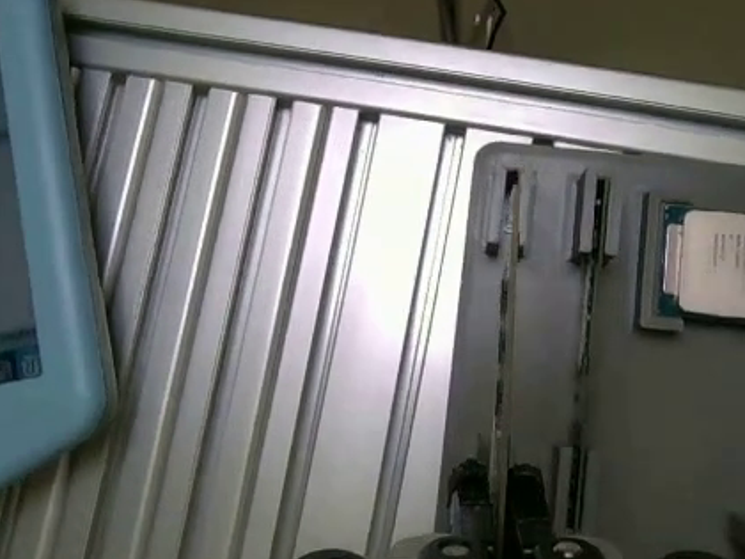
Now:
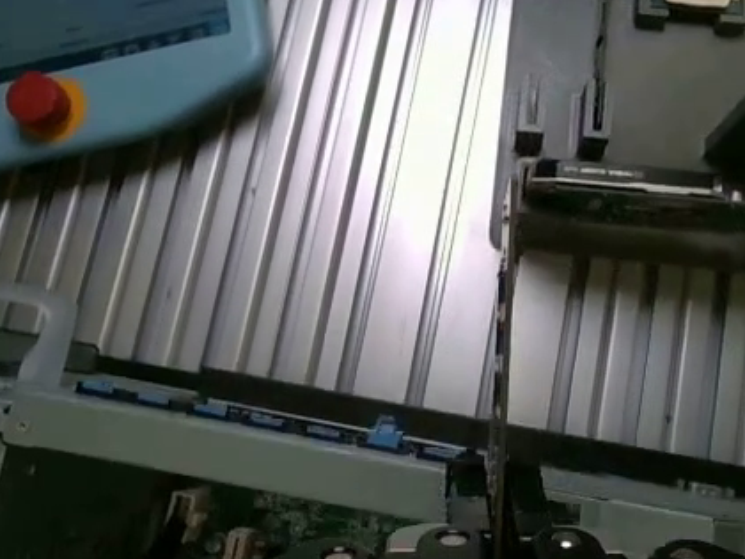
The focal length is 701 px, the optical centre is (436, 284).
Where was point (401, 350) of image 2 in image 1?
out of view
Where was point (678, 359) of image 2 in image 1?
out of view
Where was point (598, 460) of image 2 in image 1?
out of view
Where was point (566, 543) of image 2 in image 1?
on the gripper
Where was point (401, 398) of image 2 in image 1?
out of view
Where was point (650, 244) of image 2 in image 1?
out of view
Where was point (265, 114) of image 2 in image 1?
[115, 447]
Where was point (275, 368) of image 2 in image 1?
out of view
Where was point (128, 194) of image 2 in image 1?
out of view
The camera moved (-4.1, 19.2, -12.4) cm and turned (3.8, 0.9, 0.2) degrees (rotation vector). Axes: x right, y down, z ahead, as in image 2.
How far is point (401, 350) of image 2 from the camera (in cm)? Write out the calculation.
Match in image 1: out of view, so can't triangulate
Estimated depth ≈ 38.5 cm
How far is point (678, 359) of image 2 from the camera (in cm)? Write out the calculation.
Match in image 1: out of view, so can't triangulate
Estimated depth ≈ 38.2 cm
